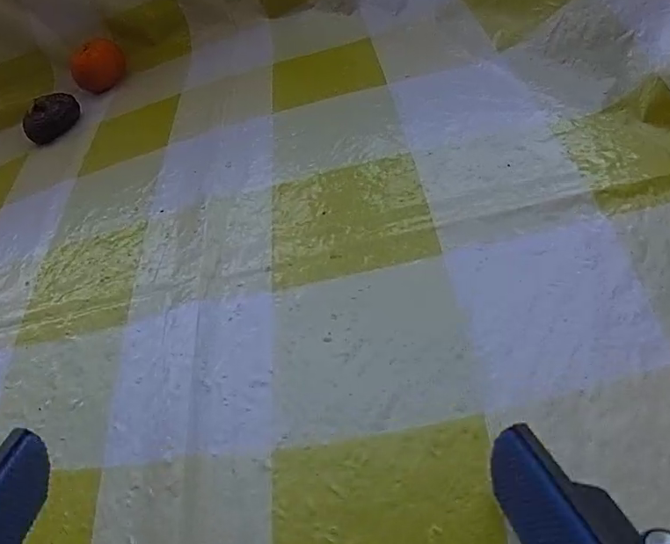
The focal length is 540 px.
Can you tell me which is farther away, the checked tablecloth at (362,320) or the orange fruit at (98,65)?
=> Depth comparison of the checked tablecloth at (362,320) and the orange fruit at (98,65): the farther is the orange fruit.
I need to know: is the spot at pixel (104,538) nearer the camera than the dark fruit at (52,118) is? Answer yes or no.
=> Yes
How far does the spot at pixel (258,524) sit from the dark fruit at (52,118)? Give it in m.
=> The spot at pixel (258,524) lies at a distance from the dark fruit at (52,118) of about 0.291 metres.
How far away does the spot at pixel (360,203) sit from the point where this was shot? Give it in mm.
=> The depth of the spot at pixel (360,203) is 197 millimetres.
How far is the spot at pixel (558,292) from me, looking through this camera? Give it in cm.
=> In this image, the depth of the spot at pixel (558,292) is roughly 15.2 centimetres.
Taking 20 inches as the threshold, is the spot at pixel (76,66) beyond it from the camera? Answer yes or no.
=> No
